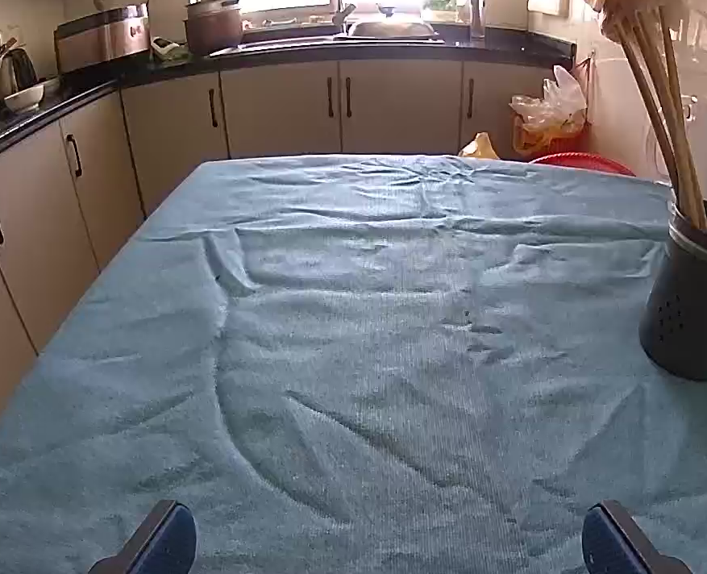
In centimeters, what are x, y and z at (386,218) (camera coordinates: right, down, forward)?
(3.0, -6.5, 46.3)

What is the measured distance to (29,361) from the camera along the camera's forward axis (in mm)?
1028

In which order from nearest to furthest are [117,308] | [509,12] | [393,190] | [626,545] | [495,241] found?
[626,545]
[117,308]
[495,241]
[393,190]
[509,12]

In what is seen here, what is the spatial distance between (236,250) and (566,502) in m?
0.324

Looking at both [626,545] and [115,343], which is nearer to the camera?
[626,545]

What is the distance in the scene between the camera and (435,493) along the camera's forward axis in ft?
0.702

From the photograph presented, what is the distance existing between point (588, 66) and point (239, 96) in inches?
40.76

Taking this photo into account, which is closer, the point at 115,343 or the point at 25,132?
the point at 115,343

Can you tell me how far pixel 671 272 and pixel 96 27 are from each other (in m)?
1.680

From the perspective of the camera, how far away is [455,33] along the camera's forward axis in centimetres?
173.6

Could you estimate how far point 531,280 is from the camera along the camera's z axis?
369 millimetres

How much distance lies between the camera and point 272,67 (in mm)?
1411

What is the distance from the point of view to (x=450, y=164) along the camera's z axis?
1.958 ft

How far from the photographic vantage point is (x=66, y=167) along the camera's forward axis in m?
1.183

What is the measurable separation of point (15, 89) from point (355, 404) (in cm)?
181.9

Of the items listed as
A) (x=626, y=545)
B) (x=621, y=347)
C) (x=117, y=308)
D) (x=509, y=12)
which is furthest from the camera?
(x=509, y=12)

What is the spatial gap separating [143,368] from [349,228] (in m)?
0.223

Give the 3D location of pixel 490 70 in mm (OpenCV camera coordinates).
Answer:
(399, -674, 1374)

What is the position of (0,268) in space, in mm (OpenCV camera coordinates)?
(-808, -79, 928)

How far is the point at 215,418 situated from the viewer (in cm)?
25.8

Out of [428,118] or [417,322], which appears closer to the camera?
[417,322]

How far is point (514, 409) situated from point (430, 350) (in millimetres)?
67

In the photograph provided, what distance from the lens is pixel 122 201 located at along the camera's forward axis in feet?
4.997
